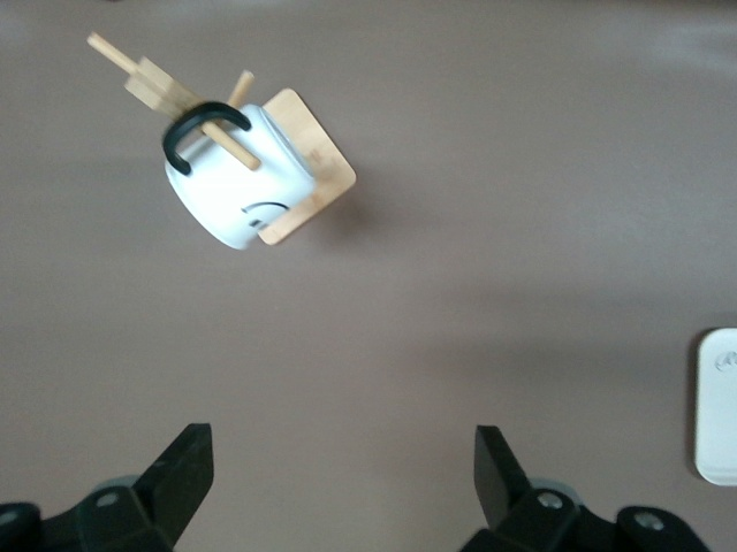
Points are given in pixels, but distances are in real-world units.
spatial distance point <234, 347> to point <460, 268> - 34.7 cm
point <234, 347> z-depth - 65.4 cm
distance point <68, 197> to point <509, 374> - 69.3 cm
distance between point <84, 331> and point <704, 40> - 95.8 cm
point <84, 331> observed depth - 66.6 cm
